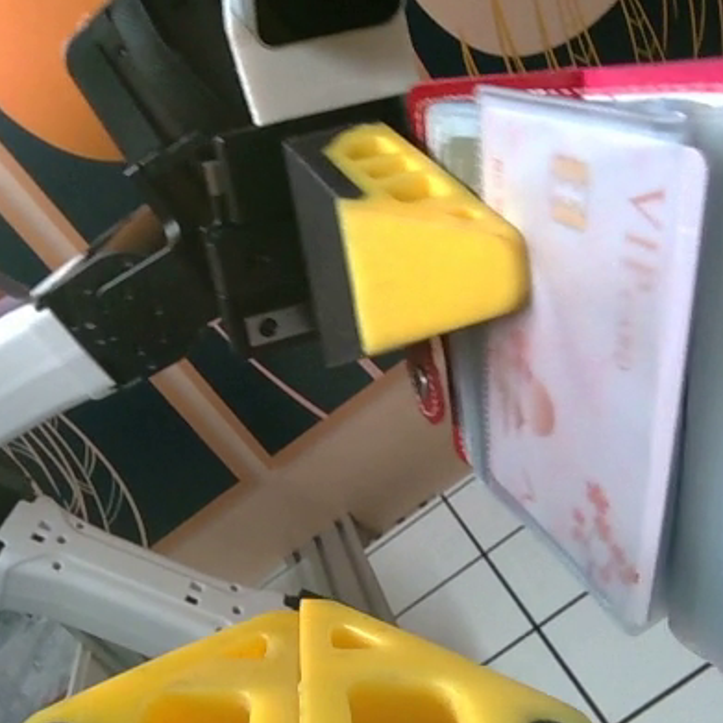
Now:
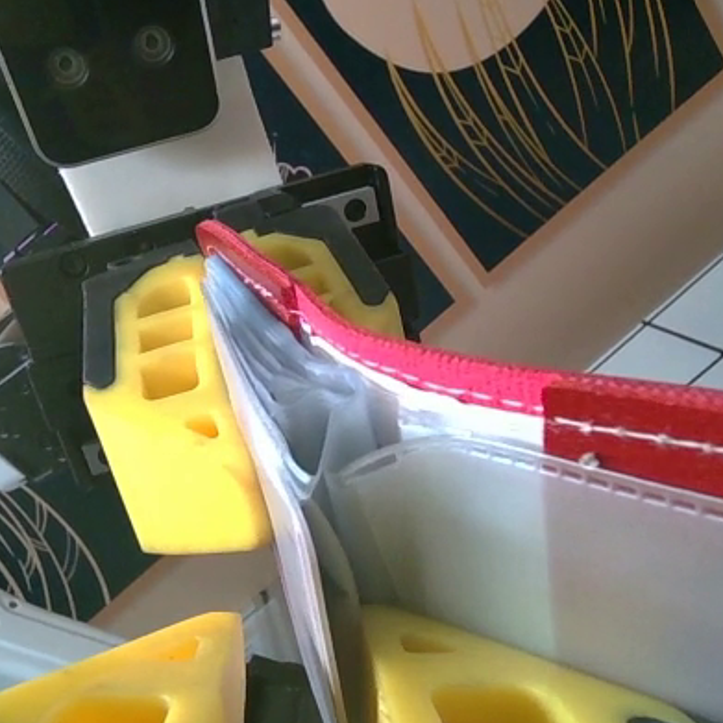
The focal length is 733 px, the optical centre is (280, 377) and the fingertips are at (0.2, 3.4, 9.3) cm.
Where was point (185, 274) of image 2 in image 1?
[373, 135]
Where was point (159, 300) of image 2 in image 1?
[363, 150]
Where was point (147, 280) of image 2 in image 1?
[340, 140]
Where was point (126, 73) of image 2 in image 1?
out of view
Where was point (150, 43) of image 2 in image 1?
out of view
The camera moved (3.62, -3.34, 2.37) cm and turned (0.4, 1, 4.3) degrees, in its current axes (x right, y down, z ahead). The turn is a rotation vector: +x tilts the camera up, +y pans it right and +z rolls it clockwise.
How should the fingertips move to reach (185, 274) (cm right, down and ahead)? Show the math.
Match in image 1: (373, 135)
Lens distortion: small
Without the rotation = (373, 135) rotated by (-0.4, -1, -4.3) degrees = (342, 135)
Shift in x = 342 - 185 = 157 px
Pixels from centre = 342 - 280 = 62 px
Depth = (focal length · move right - pixels from centre · move ahead) / shift = (733 · 3.62 - 62 · 2.37) / 157 = (2653.46 - 146.94) / 157 = 2506.52 / 157 = 16.0 cm
Right of the camera = (x - centre x) · depth / focal length = (185 - 280) · 16.0 / 733 = -2.1 cm
Down from the camera = (y - centre y) · depth / focal length = (274 - 377) · 16.0 / 733 = -2.2 cm
From the fingertips = (right, down, depth) - fingertips = (-2.1, -2.2, 16.0) - (0.2, 3.4, 9.3) = (-2.3, -5.6, 6.7) cm
Between the fingers? no
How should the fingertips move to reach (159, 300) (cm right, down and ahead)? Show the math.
Match in image 1: (363, 150)
Lens distortion: small
Without the rotation = (363, 150) rotated by (-0.4, -1, -4.3) degrees = (333, 151)
Shift in x = 333 - 159 = 174 px
Pixels from centre = 333 - 280 = 53 px
Depth = (focal length · move right - pixels from centre · move ahead) / shift = (733 · 3.62 - 53 · 2.37) / 174 = (2653.46 - 125.61) / 174 = 2527.85 / 174 = 14.5 cm
Right of the camera = (x - centre x) · depth / focal length = (159 - 280) · 14.5 / 733 = -2.4 cm
Down from the camera = (y - centre y) · depth / focal length = (300 - 377) · 14.5 / 733 = -1.5 cm
From the fingertips = (right, down, depth) - fingertips = (-2.4, -1.5, 14.5) - (0.2, 3.4, 9.3) = (-2.6, -4.9, 5.2) cm
Between the fingers? no
